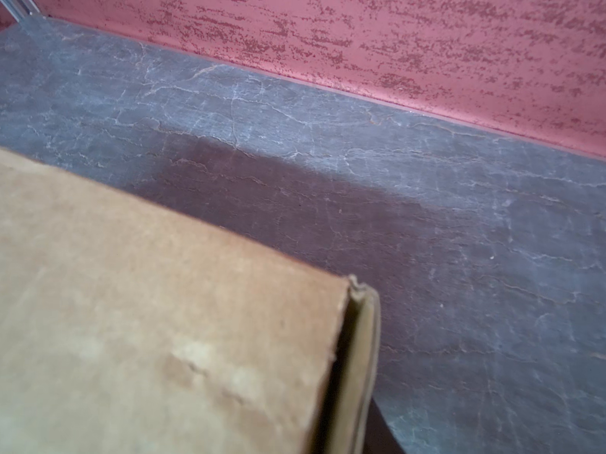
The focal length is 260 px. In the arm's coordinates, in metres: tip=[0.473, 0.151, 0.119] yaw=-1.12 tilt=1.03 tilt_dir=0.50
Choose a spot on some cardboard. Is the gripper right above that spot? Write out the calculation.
Cardboard: at (88, 334)
Going straight down, the gripper lands at: (311, 382)
Error right in the picture ~ -0.053 m
Error up in the picture ~ 0.006 m
Picture right, in the arm's axes = (cos(yaw), sin(yaw)) = (cos(-1.12), sin(-1.12)) = (0.436, -0.900)
Picture up, in the arm's axes = (-sin(yaw), cos(yaw)) = (0.900, 0.436)
Move = error right * picture right + error up * picture up = -0.053 * (0.436, -0.900) + 0.006 * (0.900, 0.436) = (-0.018, 0.050) m
Target = tip + move = (0.473, 0.151) + (-0.018, 0.050) = (0.455, 0.201) m
Distance to move = sqrt((-0.018)**2 + 0.050**2) = 0.053 m
Lined up (within 0.02 m)? 0.053 >= 0.02, so no
